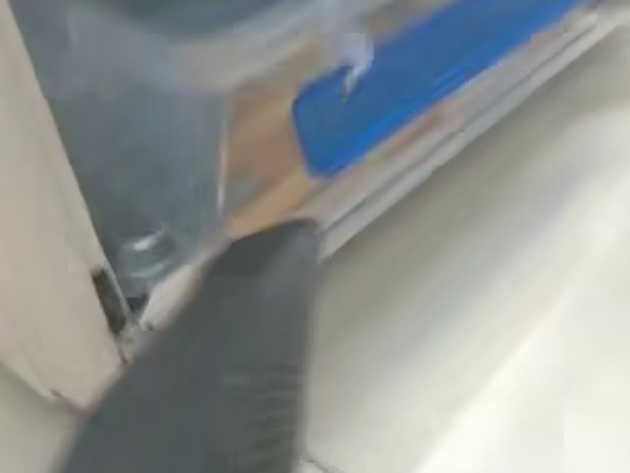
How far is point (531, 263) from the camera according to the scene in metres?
0.24

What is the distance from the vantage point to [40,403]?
9.31 inches

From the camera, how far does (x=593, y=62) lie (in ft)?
1.08

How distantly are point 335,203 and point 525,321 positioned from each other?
0.204ft

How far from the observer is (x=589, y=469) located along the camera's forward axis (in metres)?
0.18

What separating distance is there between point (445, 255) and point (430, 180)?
0.136 feet

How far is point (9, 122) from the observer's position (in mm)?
163

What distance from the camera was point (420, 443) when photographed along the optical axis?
198 mm

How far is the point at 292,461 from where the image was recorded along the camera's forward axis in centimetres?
9.6

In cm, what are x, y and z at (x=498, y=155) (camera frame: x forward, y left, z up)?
(28.6, -6.6, 2.9)

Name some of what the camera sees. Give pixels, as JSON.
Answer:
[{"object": "container", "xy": [288, 15]}]

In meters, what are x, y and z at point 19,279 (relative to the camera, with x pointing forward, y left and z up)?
(0.188, 0.063, -0.009)

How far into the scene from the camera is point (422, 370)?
21.6 centimetres

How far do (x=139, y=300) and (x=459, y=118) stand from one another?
0.12 metres

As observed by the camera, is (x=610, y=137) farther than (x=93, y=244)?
Yes

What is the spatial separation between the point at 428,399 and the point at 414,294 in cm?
3.9
